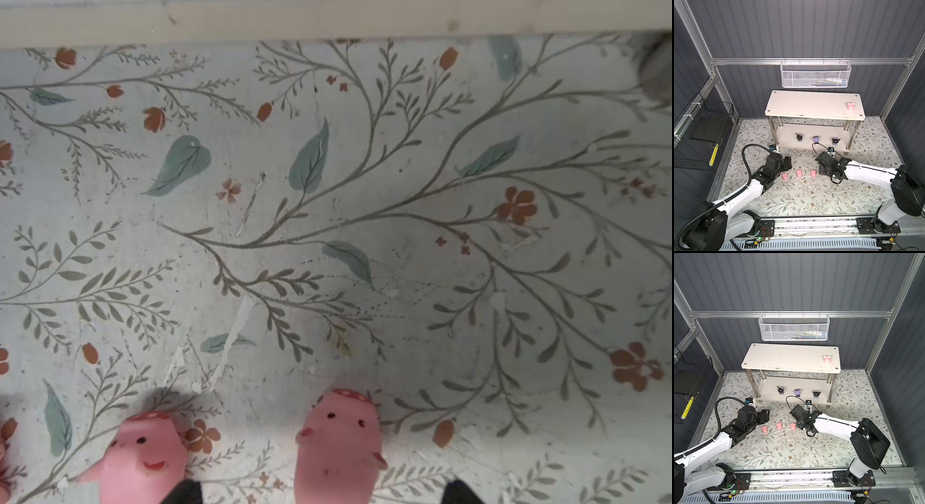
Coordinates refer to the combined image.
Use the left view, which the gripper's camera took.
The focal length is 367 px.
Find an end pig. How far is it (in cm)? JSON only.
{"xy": [339, 464], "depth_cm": 12.8}
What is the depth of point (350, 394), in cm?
14.3
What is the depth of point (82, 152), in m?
0.17
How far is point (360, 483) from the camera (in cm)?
12.8
